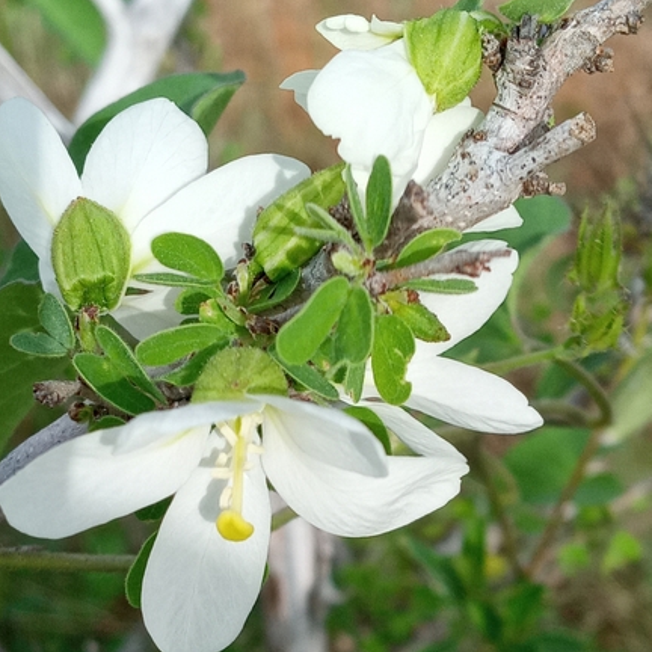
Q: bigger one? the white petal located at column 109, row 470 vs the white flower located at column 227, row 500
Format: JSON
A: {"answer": "white flower"}
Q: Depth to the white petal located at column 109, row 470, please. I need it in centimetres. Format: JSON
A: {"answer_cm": 11.2}
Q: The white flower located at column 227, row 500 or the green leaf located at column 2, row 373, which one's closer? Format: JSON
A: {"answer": "white flower"}
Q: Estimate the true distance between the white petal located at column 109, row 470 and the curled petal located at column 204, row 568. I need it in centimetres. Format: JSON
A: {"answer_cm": 1.6}
